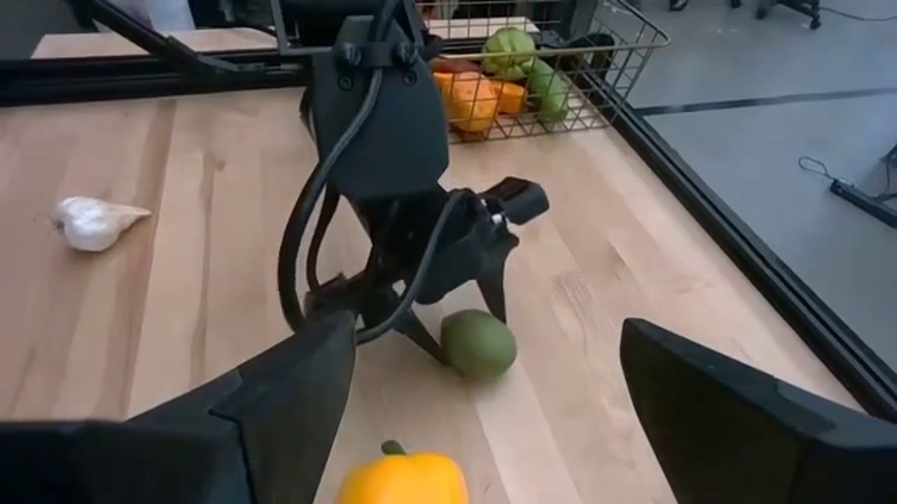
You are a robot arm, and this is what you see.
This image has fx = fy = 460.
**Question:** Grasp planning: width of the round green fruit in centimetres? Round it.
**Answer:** 6 cm

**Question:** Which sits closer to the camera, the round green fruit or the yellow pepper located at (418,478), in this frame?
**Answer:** the yellow pepper

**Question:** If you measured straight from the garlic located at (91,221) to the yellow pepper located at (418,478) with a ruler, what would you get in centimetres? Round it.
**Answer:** 34 cm

